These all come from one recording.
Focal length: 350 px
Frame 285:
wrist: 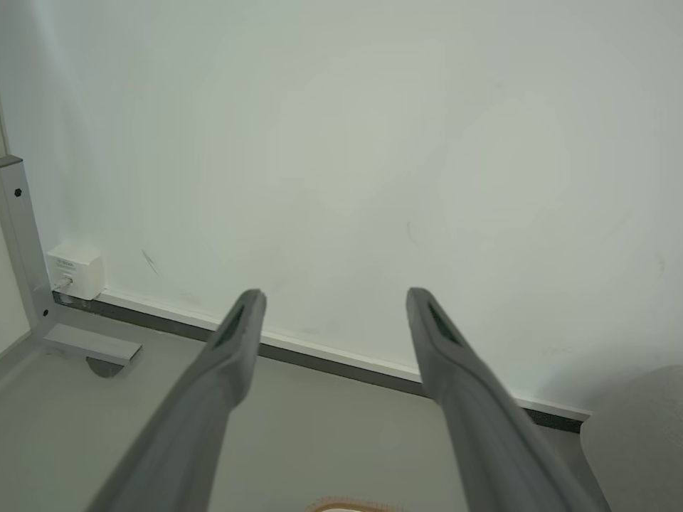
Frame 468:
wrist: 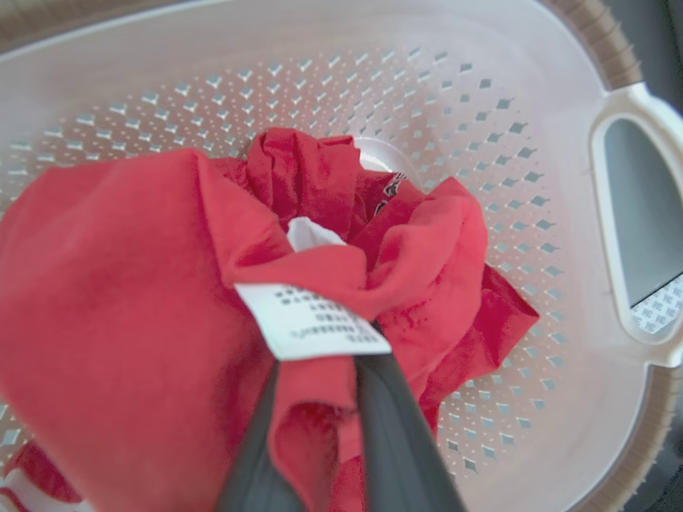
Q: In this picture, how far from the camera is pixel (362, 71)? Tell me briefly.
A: It's roughly 17.9cm from the lens.
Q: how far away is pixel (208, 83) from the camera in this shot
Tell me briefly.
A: The camera is 15.8cm from pixel (208, 83).
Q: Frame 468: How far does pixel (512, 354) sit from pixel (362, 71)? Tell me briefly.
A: Just about 17.2cm.
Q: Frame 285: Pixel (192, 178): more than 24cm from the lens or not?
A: Yep.
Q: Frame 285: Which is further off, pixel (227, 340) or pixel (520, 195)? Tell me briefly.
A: I think pixel (520, 195).
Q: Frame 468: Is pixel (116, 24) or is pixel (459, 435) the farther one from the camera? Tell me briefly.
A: Pixel (459, 435) is farther.
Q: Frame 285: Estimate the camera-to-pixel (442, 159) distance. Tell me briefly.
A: 55.1cm from the camera.
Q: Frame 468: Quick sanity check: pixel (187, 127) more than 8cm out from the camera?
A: Yep.
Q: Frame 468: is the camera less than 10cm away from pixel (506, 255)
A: Nope.
